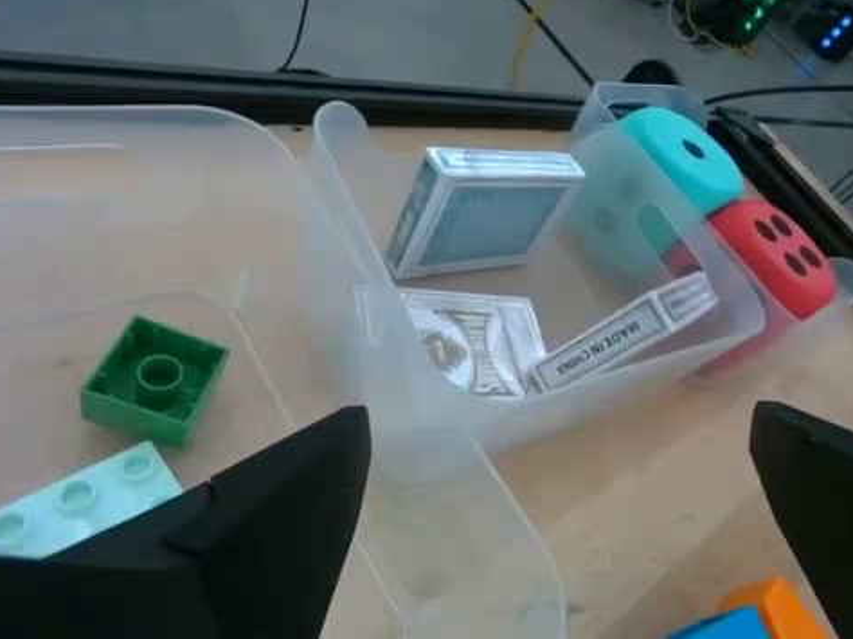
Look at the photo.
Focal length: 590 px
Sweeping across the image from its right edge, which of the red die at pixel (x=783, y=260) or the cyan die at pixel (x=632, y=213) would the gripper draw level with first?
The red die
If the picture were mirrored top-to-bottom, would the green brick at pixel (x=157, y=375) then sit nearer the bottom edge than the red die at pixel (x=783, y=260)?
No
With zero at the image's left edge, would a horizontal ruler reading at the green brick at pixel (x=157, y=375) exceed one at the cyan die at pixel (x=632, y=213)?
No
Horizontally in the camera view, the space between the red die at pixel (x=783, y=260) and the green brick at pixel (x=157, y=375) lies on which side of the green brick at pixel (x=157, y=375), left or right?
Right
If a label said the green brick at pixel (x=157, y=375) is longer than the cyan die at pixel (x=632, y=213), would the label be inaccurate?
Yes
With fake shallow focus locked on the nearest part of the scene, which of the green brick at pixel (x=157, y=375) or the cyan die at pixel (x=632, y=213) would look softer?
The cyan die
